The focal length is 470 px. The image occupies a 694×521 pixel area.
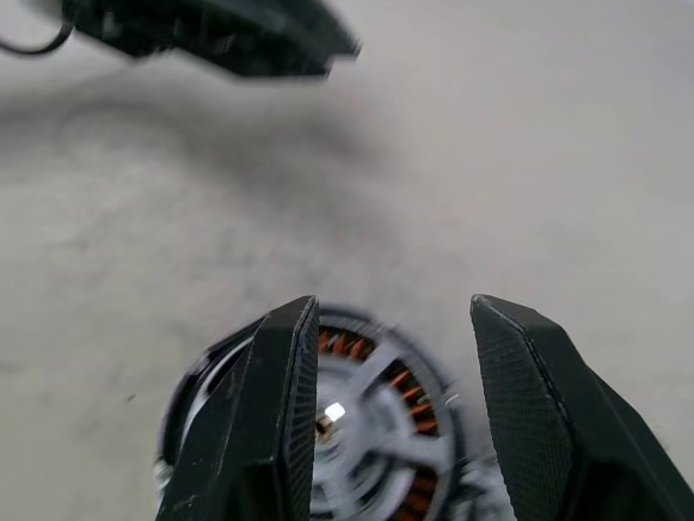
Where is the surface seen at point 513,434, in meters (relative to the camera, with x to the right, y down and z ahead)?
(0.027, 0.029, 0.078)

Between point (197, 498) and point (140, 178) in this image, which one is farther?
point (140, 178)

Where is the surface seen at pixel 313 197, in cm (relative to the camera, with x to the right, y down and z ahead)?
(-1.6, -3.0, 22.4)

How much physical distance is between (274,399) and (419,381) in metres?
0.084

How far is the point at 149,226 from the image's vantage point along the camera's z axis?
0.684 feet

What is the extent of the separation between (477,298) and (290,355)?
47 millimetres

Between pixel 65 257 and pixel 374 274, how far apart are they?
13.1 centimetres

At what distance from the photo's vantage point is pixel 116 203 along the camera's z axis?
0.215 meters

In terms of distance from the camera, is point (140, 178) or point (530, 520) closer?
point (530, 520)

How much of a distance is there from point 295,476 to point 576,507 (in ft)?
0.121

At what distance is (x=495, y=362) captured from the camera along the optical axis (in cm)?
8.8

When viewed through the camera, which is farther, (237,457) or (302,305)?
(302,305)

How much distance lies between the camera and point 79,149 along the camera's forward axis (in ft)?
0.766

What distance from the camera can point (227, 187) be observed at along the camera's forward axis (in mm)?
225

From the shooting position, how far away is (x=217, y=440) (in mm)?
62

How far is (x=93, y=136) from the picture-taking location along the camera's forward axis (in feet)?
0.784

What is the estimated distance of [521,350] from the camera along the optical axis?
0.076 metres

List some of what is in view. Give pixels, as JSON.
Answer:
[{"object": "motor housing", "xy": [409, 414]}]
